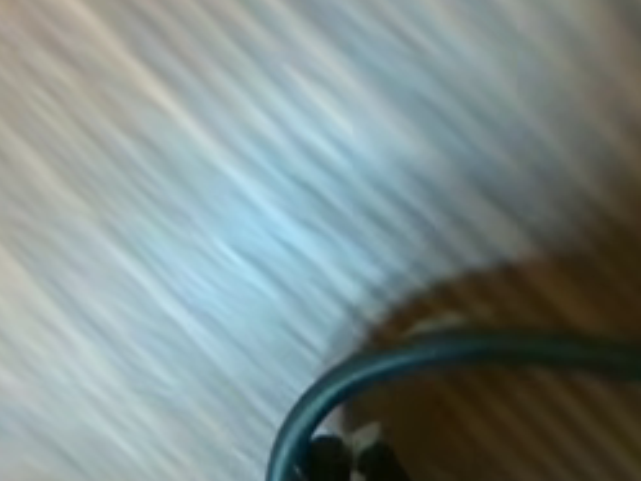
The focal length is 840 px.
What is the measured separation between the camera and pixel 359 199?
90 mm

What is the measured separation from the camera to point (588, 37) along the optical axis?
7.4 cm

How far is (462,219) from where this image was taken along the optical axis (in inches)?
3.40

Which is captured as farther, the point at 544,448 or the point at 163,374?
the point at 163,374

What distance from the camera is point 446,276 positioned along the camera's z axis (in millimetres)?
90

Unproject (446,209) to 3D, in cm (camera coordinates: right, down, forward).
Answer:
(1.3, -0.3, 8.7)

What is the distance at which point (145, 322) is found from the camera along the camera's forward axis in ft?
0.364

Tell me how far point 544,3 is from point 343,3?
2.0 centimetres

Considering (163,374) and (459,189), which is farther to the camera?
(163,374)

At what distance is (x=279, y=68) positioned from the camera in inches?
3.47

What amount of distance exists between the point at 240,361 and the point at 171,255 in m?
0.016

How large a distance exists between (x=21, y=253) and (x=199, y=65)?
41mm

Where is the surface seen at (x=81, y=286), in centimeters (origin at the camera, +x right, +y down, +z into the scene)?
(-3.2, 0.6, 11.3)

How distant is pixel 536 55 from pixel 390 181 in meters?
0.020

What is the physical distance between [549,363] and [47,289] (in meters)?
0.068

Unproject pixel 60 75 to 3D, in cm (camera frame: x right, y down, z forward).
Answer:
(-3.1, -2.0, 10.1)

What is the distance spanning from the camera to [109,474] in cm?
12.6

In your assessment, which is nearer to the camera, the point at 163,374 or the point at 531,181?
the point at 531,181

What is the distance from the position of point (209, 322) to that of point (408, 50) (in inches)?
1.74

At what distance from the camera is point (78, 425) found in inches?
4.91

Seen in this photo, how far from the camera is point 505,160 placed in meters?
0.082
